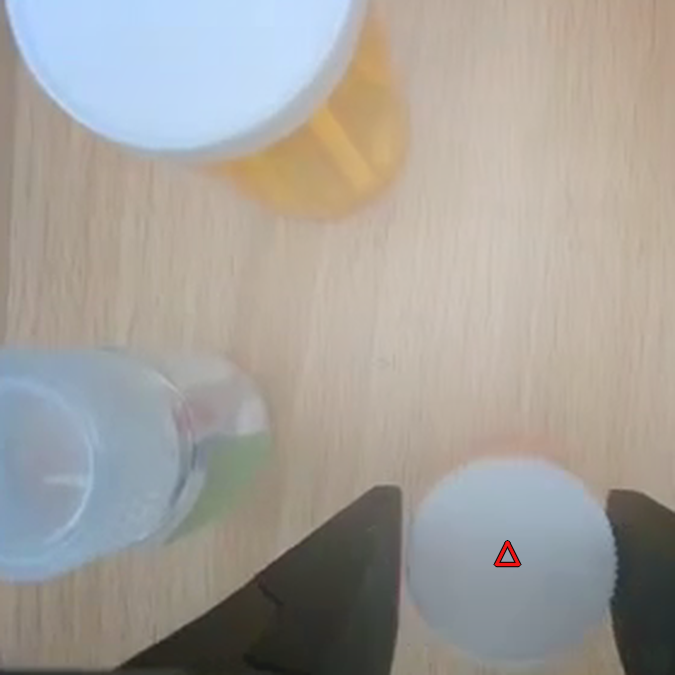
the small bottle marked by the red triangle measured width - 0.025 metres
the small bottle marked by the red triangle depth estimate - 0.091 metres
